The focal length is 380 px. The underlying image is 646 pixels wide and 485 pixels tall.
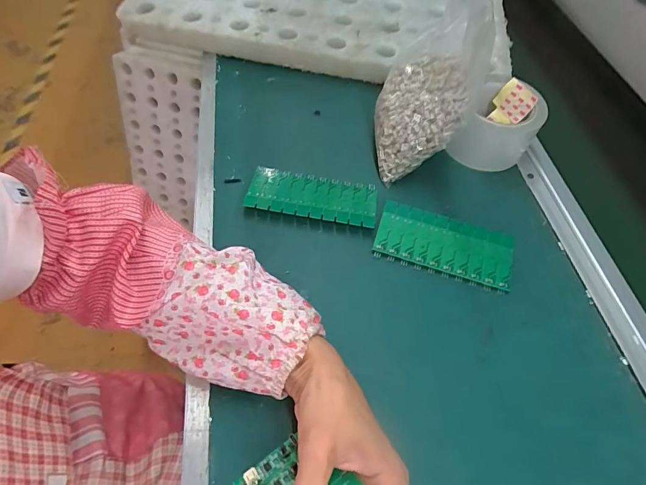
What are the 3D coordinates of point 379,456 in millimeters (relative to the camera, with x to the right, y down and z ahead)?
(33, 126, 222)

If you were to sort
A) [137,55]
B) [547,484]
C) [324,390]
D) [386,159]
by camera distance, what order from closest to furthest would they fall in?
[324,390]
[547,484]
[386,159]
[137,55]

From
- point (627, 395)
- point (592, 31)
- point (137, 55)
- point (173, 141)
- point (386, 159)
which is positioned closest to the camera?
point (627, 395)

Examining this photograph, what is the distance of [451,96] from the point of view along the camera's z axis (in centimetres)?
39.2

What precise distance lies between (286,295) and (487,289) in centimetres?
20.3

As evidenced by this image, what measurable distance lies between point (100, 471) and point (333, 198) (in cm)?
34.1

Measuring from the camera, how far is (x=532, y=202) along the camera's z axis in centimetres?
43.5

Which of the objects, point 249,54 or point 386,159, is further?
point 249,54

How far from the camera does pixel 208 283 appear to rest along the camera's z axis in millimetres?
270

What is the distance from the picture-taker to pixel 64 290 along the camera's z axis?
0.856ft

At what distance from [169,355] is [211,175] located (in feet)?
0.684

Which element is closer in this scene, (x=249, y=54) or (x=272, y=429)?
(x=272, y=429)

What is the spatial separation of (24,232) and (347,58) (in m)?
0.428

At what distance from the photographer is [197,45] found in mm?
543

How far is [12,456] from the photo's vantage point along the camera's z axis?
236mm

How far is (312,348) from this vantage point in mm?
267

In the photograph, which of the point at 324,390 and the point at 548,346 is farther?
the point at 548,346

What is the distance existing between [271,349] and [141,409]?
264 millimetres

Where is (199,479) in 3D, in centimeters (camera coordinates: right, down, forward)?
(-8.9, 17.1, 27.2)

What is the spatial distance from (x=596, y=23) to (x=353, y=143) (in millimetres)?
464

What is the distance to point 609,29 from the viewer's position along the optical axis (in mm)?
601

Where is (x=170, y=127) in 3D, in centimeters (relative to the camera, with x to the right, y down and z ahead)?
(-41.3, -31.2, 101.6)

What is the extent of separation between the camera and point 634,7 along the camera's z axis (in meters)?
0.546
